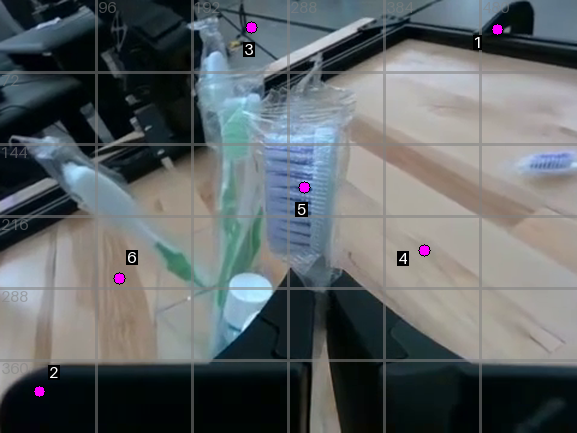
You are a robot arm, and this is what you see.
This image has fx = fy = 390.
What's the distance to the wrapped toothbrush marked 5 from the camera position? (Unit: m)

0.091 m.

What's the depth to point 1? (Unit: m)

0.488 m.

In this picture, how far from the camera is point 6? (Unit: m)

0.377 m.

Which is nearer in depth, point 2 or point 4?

Point 2.

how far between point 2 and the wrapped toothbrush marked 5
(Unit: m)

0.067 m.

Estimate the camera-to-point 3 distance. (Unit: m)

4.543 m.

